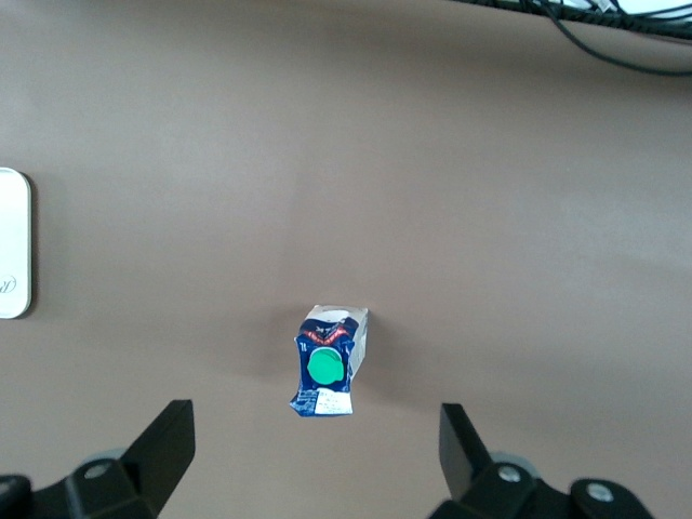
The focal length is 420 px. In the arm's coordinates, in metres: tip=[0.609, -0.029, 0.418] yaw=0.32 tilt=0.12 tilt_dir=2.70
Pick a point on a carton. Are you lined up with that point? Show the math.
Carton: pixel (328, 373)
Going straight down, the gripper lands at: (363, 293)
Offset right in the picture ≈ -0.027 m
Offset up in the picture ≈ -0.053 m
Picture right, in the arm's axes = (cos(yaw), sin(yaw)) = (cos(0.32), sin(0.32)) = (0.949, 0.315)
Picture up, in the arm's axes = (-sin(yaw), cos(yaw)) = (-0.315, 0.949)
Move = offset right × picture right + offset up × picture up = -0.027 × (0.949, 0.315) + (-0.053) × (-0.315, 0.949) = (-0.009, -0.059) m
Target = tip + move = (0.609, -0.029) + (-0.009, -0.059) = (0.600, -0.088) m
Length of the move = √((-0.009)² + (-0.059)²) = 0.060 m
Lined up (within 0.02 m)? 0.060 ≥ 0.02, so no
